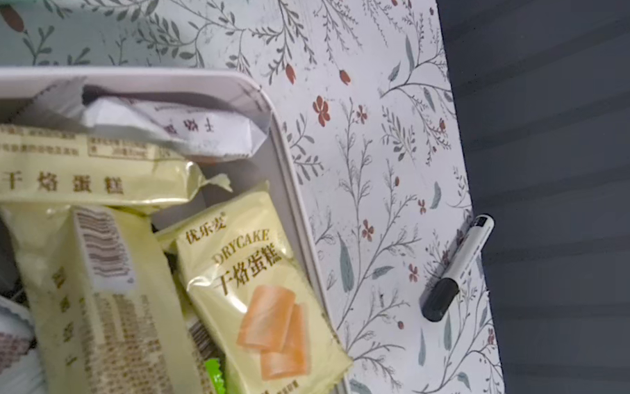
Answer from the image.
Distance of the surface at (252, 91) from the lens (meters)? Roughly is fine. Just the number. 0.17
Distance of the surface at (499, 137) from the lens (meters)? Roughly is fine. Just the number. 0.52
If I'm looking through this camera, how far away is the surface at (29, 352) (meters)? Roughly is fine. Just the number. 0.11
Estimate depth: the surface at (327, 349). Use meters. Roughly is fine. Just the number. 0.17
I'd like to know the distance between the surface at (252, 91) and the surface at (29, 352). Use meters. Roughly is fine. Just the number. 0.11
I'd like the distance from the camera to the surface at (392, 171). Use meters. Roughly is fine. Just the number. 0.36
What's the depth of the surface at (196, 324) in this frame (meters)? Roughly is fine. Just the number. 0.15
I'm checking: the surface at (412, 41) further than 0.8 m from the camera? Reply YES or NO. NO
